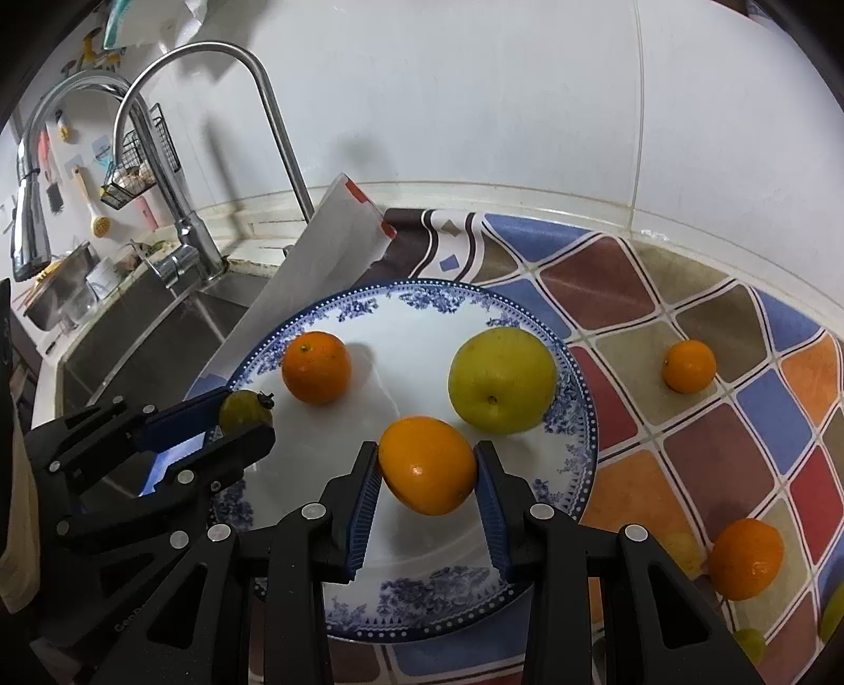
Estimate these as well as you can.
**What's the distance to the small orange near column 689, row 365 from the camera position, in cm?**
Estimated at 13.6 cm.

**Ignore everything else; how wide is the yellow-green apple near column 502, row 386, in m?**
I'd estimate 0.048 m.

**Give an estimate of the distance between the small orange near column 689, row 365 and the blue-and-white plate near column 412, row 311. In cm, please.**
Best guess: 17.7 cm.

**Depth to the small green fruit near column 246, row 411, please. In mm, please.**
Roughly 132 mm from the viewpoint.

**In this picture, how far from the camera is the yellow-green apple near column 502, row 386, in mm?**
Approximately 128 mm.

